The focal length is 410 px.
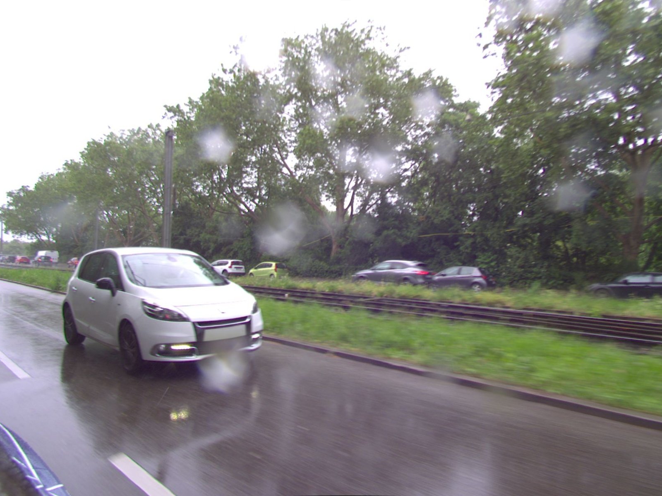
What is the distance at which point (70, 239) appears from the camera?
81.7m

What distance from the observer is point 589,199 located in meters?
21.0

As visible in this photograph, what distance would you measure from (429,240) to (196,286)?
85.9 feet

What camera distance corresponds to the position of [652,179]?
24720mm

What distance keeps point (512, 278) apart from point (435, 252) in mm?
6257

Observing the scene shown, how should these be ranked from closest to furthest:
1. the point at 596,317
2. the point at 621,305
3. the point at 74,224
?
the point at 596,317 < the point at 621,305 < the point at 74,224

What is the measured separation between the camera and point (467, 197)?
90.2 ft

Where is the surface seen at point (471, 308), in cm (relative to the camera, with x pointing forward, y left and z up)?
(1268, -437, -184)

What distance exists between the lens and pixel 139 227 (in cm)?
6892

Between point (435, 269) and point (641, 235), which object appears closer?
point (435, 269)

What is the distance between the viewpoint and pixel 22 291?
59.0 ft

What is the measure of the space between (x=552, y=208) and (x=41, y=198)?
86.2 m

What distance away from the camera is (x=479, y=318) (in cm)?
1088

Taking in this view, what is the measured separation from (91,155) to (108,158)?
199cm

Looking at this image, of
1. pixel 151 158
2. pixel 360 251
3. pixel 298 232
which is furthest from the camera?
pixel 151 158

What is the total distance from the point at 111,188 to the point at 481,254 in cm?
4705

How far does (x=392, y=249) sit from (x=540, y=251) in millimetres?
10638

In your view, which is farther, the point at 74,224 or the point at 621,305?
the point at 74,224

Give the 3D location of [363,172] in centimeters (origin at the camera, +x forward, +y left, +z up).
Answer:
(2782, -223, 495)

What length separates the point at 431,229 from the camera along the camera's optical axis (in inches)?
1184

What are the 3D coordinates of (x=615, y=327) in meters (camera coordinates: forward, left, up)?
(9.11, -6.48, -1.75)

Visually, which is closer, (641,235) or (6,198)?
(641,235)

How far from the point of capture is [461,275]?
21877 millimetres
